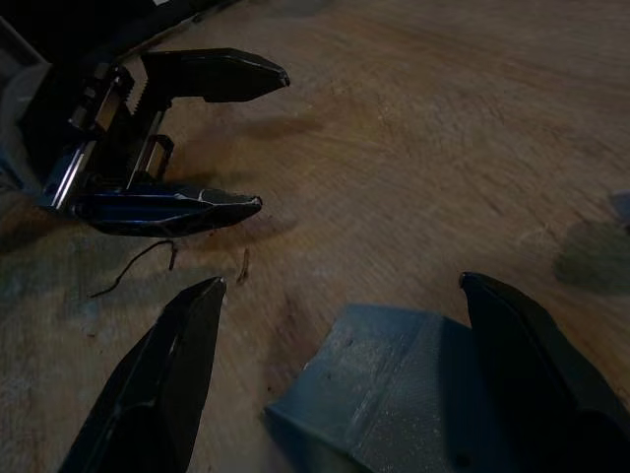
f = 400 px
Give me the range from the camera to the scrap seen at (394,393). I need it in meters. 0.104
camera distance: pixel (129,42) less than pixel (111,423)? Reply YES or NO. NO
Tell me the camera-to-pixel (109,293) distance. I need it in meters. 0.187
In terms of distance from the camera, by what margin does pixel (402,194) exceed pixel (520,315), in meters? 0.077
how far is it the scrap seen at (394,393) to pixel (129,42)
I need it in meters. 0.476
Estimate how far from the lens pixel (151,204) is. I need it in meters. 0.161
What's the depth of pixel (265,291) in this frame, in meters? 0.153
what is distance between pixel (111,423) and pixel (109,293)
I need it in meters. 0.142
